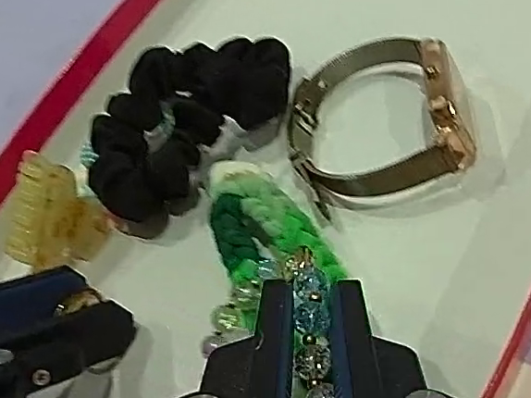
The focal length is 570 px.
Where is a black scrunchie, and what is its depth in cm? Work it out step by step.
Pixel: (238, 80)
Endpoints: (93, 191), (260, 40)
Apparent size = √((260 − 93)² + (191 − 40)²) = 225 px
Real size ≈ 8.1 cm
Distance = focal length × real size ÷ apparent size = 570 × 8.1 ÷ 225 = 20.5 cm
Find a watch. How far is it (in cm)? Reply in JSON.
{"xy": [454, 147], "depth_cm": 14.9}
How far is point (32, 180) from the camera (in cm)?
19.0
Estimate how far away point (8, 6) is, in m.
0.335
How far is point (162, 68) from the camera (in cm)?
20.8
